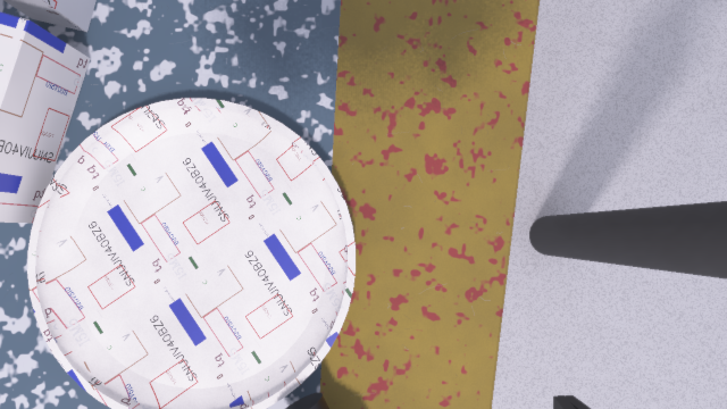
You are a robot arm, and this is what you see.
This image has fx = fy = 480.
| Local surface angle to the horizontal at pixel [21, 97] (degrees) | 90 |
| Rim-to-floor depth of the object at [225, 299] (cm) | 1.2 |
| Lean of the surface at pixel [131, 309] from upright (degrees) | 90 |
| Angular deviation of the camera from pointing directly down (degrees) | 3 |
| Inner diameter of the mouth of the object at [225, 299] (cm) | 17.7 |
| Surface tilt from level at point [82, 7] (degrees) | 90 |
